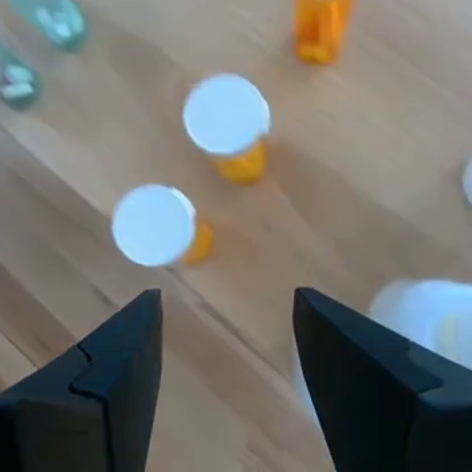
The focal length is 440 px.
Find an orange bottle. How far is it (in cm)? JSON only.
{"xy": [329, 23], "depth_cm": 16.7}
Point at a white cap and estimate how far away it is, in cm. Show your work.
Location: (225, 114)
Edges: (190, 137), (259, 91)
Size in pixels = √((259 − 190)² + (137 − 91)²) = 83 px
Physical size ≈ 2.6 cm
Depth = focal length × physical size / size in pixels = 440 × 2.6 / 83 = 13.8 cm
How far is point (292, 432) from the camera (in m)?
0.324
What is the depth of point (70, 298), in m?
0.369
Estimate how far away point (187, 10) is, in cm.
21.7
